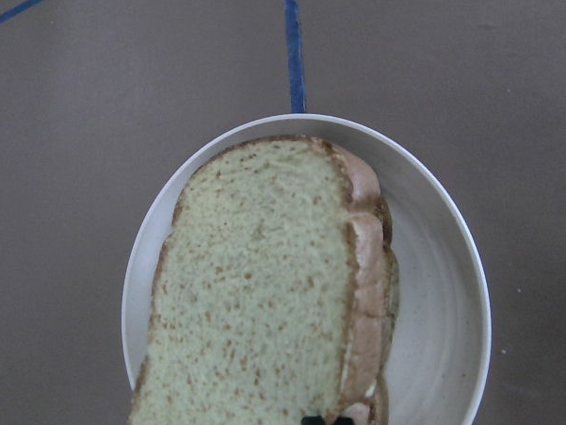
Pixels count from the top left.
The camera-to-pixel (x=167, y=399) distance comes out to one hundred sixty-six millimetres.
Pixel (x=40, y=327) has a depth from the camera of three hundred forty-two millimetres.
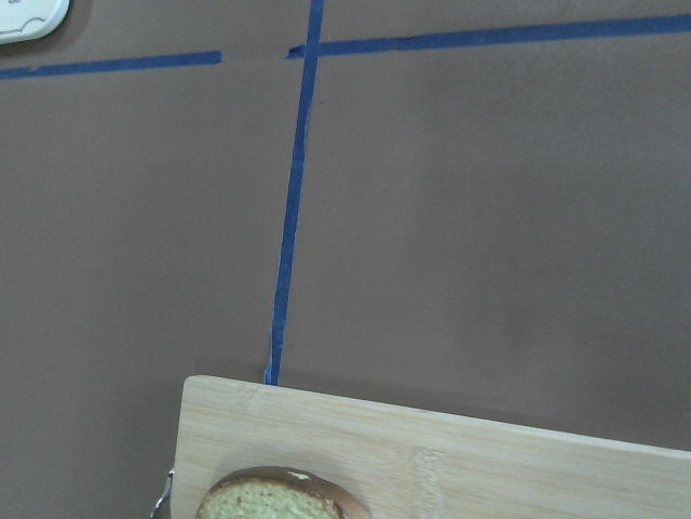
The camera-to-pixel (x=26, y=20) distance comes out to four hundred thirty-three millimetres.
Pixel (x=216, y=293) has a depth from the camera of three hundred forty-nine millimetres.
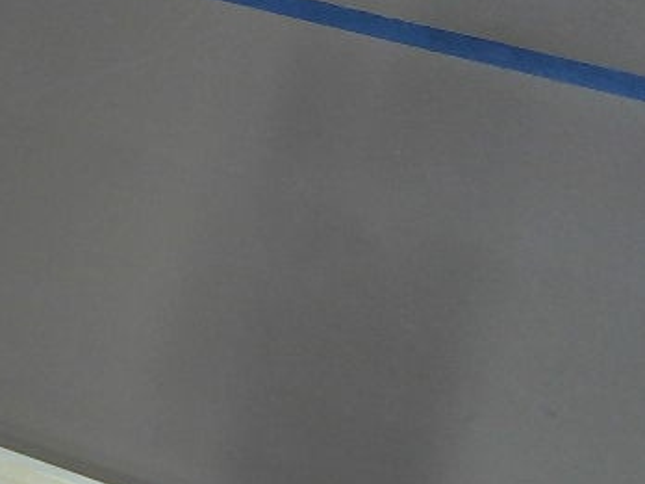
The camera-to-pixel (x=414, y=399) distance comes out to three hundred sixty-three millimetres.
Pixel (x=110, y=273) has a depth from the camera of three hundred eighty-two millimetres.
